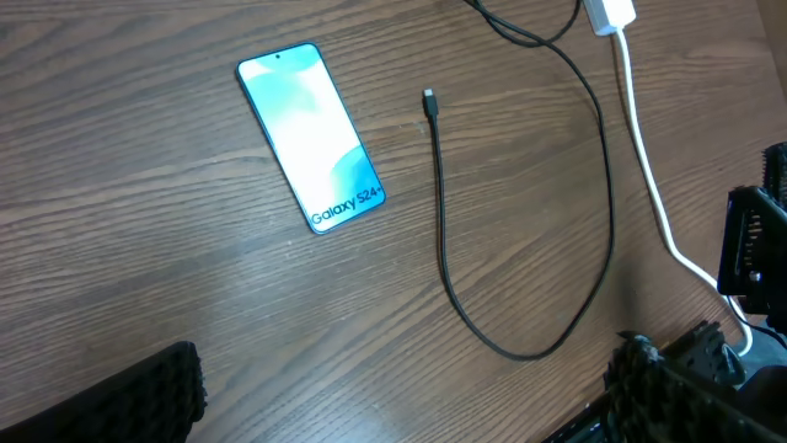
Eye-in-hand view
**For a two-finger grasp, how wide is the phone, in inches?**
around 2.9 inches

